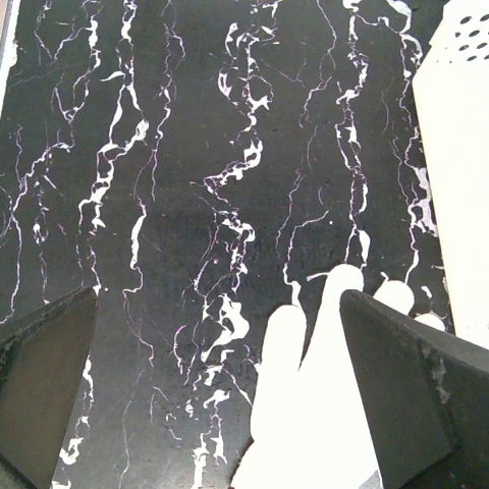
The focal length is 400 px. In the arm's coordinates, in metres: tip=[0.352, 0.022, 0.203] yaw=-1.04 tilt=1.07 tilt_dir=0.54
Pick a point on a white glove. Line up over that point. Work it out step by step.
White glove: at (310, 430)
Going straight down, the gripper lands at: (226, 316)
Gap right in the image: about 0.066 m
Gap up in the image: about -0.089 m
Image right, in the arm's axes = (cos(yaw), sin(yaw)) = (cos(-1.04), sin(-1.04)) = (0.506, -0.862)
Image up, in the arm's axes = (-sin(yaw), cos(yaw)) = (0.862, 0.506)
Move = gap right * image right + gap up * image up = 0.066 * (0.506, -0.862) + (-0.089) * (0.862, 0.506) = (-0.043, -0.102) m
Target = tip + move = (0.352, 0.022) + (-0.043, -0.102) = (0.309, -0.080) m
Distance to move = sqrt((-0.043)^2 + (-0.102)^2) = 0.111 m
Lined up before the move (within 0.02 m)? 0.111 >= 0.02, so no
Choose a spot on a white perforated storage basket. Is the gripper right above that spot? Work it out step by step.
White perforated storage basket: at (484, 78)
Going straight down, the gripper lands at: (226, 316)
Gap right in the image: about 0.225 m
Gap up in the image: about 0.203 m
Image right, in the arm's axes = (cos(yaw), sin(yaw)) = (cos(-1.04), sin(-1.04)) = (0.506, -0.862)
Image up, in the arm's axes = (-sin(yaw), cos(yaw)) = (0.862, 0.506)
Move = gap right * image right + gap up * image up = 0.225 * (0.506, -0.862) + 0.203 * (0.862, 0.506) = (0.289, -0.091) m
Target = tip + move = (0.352, 0.022) + (0.289, -0.091) = (0.641, -0.069) m
Distance to move = sqrt(0.289^2 + (-0.091)^2) = 0.303 m
Lined up (within 0.02 m)? 0.303 >= 0.02, so no
